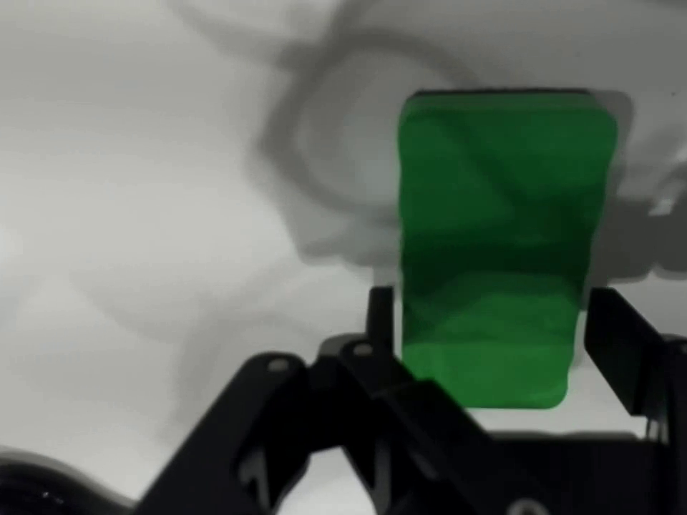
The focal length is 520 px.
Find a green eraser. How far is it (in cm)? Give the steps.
Location: (505, 151)
Opposite edges: (402, 249), (590, 249)
Apparent size = 590 - 402 = 188 px
True size ≈ 5.2 cm
Depth = focal length * true size / apparent size = 520 * 5.2 / 188 = 14.4 cm
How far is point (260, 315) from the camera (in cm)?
19.0
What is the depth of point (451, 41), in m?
0.14
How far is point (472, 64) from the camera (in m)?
0.14
